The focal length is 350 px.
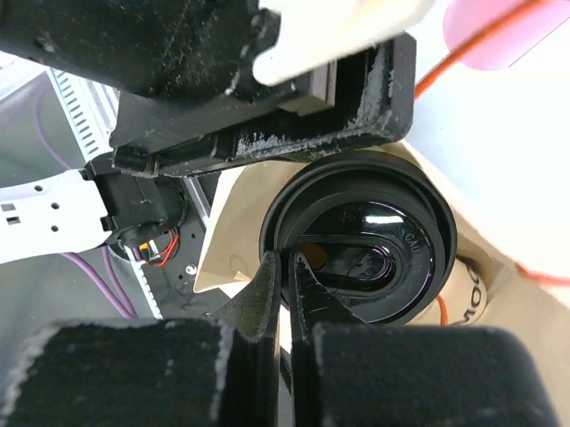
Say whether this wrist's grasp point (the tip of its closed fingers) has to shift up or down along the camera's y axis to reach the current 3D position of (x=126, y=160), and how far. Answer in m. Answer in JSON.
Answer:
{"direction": "up", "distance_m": 0.035}

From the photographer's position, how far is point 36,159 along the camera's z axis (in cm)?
49.9

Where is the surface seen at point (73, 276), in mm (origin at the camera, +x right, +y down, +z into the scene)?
(-306, 85, 489)

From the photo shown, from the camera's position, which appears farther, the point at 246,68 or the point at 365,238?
the point at 365,238

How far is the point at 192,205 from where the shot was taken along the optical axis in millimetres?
444

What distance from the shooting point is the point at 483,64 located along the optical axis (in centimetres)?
37.4

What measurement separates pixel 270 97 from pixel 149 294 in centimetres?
45.2

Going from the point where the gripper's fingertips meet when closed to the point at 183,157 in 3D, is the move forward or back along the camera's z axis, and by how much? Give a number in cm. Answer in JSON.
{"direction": "back", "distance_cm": 3.8}

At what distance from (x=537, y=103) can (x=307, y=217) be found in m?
0.371

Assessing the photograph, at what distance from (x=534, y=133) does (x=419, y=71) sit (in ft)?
0.472

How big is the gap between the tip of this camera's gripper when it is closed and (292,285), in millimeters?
48

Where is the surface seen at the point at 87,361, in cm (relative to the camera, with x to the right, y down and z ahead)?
(-1.9, 1.3, 3.2)

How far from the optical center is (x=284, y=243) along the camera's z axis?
0.490 ft

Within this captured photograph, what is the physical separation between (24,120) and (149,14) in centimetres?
56.8

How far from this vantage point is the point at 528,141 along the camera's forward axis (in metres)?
0.380

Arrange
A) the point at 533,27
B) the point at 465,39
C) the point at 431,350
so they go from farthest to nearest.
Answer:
the point at 465,39
the point at 533,27
the point at 431,350

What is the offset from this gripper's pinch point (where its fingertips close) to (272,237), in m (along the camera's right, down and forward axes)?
(-0.007, -0.007, 0.010)

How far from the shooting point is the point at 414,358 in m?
0.032

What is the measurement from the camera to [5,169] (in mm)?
505

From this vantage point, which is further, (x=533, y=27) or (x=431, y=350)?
(x=533, y=27)

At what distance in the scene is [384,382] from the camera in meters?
0.031

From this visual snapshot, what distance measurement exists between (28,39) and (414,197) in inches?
5.42

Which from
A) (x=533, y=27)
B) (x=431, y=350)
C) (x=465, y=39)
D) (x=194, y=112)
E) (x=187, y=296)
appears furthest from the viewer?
(x=187, y=296)

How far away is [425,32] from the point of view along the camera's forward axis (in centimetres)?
39.5

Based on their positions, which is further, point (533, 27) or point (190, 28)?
point (533, 27)

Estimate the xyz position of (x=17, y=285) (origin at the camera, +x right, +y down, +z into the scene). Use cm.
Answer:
(-40.1, 10.2, 50.8)

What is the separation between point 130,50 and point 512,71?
0.431 meters
